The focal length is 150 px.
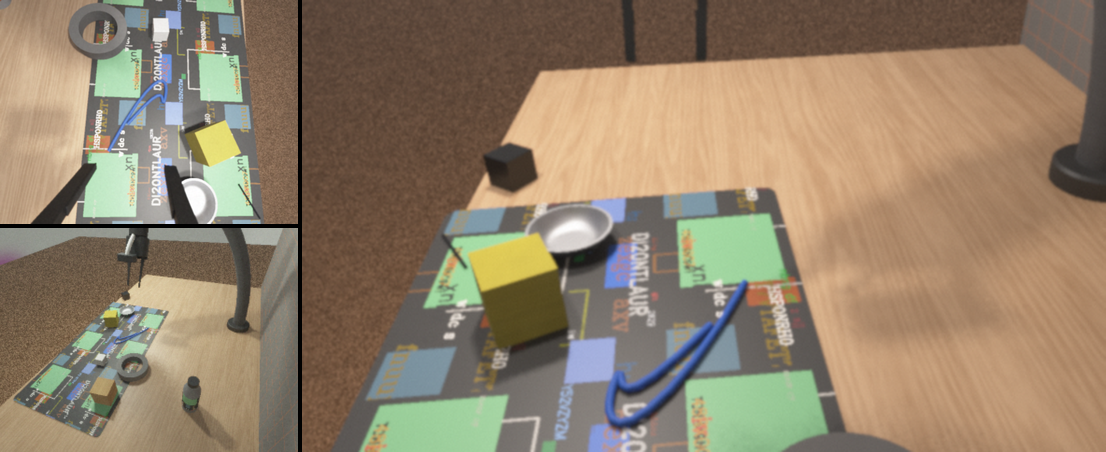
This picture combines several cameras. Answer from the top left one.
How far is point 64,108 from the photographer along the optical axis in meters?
0.294

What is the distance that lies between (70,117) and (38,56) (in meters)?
0.145

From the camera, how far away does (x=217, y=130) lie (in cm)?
24.6

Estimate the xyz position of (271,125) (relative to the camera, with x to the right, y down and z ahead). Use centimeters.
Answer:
(88.0, 9.8, 109.0)

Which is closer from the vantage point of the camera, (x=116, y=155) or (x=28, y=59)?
(x=116, y=155)

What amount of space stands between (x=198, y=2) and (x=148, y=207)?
0.451 meters

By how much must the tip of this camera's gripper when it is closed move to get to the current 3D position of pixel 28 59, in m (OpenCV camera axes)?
(-0.233, -0.140, 0.215)

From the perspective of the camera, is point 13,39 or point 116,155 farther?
point 13,39

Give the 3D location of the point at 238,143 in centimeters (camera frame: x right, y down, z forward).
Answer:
(17.8, 6.2, 30.2)

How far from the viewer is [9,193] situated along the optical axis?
261 mm

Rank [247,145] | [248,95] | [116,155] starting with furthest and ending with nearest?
[248,95] → [247,145] → [116,155]

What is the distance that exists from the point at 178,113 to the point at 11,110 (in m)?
0.320

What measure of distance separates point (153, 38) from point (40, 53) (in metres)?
0.235

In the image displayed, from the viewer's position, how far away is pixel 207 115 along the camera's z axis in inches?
12.15

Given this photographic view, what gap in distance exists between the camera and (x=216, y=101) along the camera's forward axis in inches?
12.41

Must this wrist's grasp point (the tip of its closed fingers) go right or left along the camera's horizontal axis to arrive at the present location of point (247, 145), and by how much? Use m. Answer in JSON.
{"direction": "right", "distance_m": 0.208}

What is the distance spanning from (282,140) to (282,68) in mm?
557

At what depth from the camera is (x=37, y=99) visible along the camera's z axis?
29.4 centimetres

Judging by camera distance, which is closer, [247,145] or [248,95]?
[247,145]

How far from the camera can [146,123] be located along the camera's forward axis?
297 mm

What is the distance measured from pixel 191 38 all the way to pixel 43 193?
420mm

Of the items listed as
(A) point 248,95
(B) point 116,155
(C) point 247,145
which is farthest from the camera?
(A) point 248,95

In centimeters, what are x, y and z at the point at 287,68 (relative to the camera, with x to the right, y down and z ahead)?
(108.0, -33.9, 118.5)

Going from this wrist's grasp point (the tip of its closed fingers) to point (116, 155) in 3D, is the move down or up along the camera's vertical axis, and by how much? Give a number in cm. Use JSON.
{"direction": "down", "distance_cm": 4.8}

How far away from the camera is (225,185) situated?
0.286m

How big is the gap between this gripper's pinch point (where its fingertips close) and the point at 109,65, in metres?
0.266

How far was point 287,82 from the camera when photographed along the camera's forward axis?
3.814 ft
